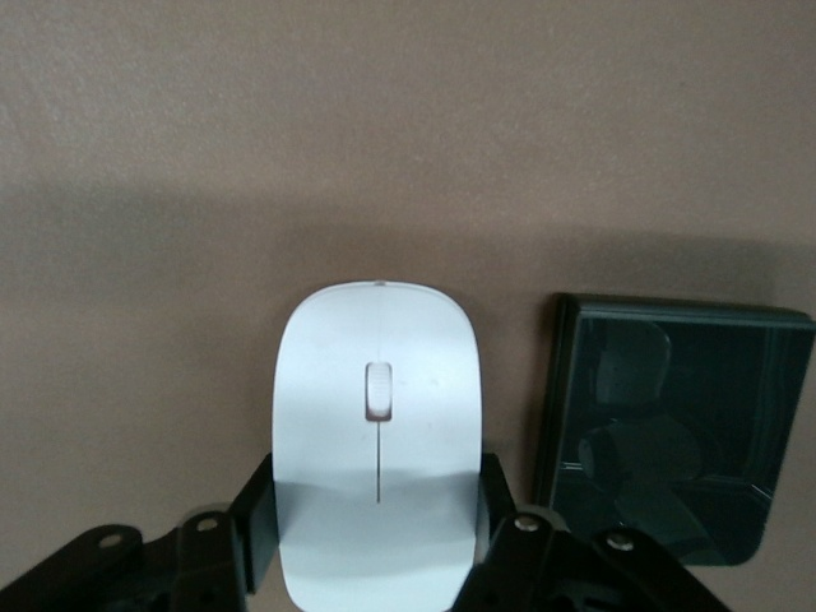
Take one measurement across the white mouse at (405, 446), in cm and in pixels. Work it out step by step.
True size ≈ 5.7 cm
Endpoints: (273, 446), (480, 446)
Apparent size = 480 - 273 = 207 px
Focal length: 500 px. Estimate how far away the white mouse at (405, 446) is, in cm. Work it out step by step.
Depth = focal length * true size / apparent size = 500 * 5.7 / 207 = 13.8 cm
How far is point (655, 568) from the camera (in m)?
0.099
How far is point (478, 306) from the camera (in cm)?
14.5
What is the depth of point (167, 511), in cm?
15.5
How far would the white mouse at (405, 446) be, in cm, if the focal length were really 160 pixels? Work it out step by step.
Depth = focal length * true size / apparent size = 160 * 5.7 / 207 = 4.4 cm
